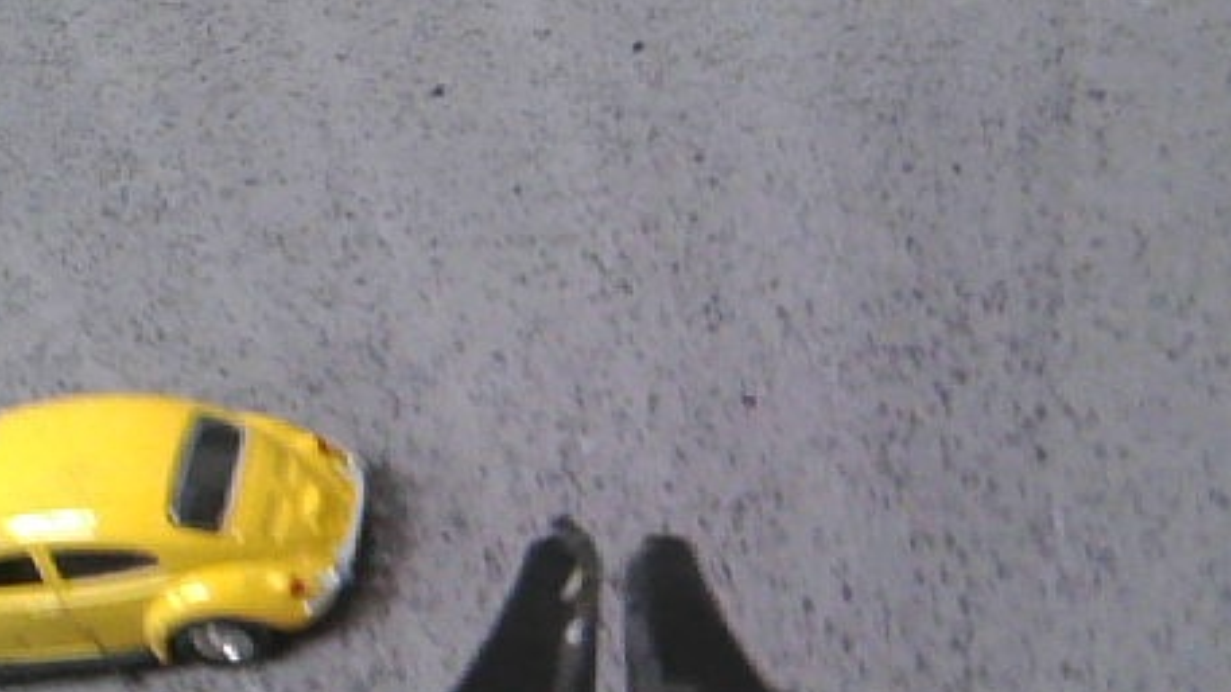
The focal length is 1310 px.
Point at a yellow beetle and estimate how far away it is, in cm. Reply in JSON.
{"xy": [109, 526], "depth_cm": 24.1}
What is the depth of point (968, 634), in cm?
23.1
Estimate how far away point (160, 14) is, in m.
0.448
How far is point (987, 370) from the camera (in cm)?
27.2
